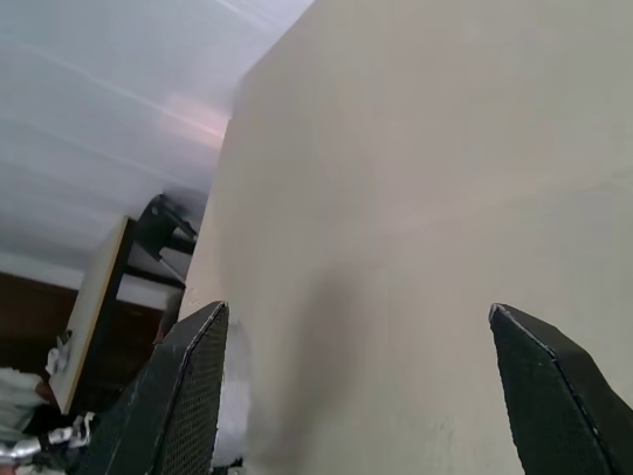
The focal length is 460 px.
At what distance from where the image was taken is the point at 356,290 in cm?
33.3

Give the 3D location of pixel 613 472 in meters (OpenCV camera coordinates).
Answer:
(0.041, 0.032, 0.062)

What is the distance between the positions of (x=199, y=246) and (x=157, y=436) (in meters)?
0.694

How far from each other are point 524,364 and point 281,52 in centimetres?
71.3

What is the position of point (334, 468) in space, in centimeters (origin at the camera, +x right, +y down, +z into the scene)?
(1.1, 14.7, 28.8)

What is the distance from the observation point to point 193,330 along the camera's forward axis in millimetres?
89

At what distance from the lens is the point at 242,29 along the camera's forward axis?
80.3 centimetres

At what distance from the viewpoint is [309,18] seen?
653 mm

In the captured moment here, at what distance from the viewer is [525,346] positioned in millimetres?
89

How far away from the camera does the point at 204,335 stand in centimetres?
8.9

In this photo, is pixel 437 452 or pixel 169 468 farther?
pixel 437 452

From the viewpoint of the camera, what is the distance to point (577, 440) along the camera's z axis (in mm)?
71

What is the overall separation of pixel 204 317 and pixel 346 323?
0.242 meters

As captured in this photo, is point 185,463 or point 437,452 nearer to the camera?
point 185,463

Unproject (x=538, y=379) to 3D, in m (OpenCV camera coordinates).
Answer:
(0.041, 0.026, 0.084)

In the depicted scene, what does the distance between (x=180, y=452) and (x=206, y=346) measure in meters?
0.023

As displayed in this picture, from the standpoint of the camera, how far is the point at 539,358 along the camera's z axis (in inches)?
3.29

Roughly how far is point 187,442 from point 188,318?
0.028 m

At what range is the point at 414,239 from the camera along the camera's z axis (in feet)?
0.986

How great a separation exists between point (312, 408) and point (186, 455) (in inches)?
10.68
